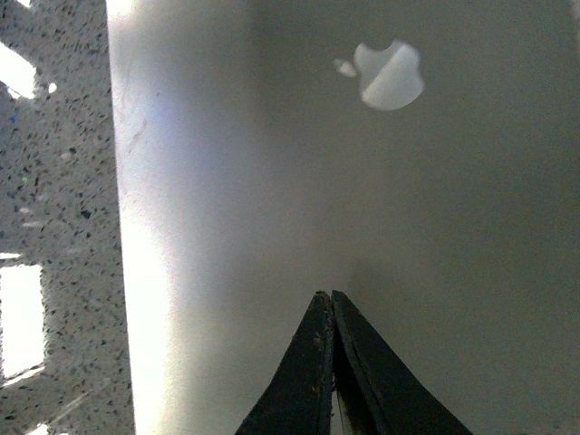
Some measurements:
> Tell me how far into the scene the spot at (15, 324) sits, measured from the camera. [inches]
Approximately 5.3 inches.
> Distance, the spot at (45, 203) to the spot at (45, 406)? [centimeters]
It comes to 7.6 centimeters.
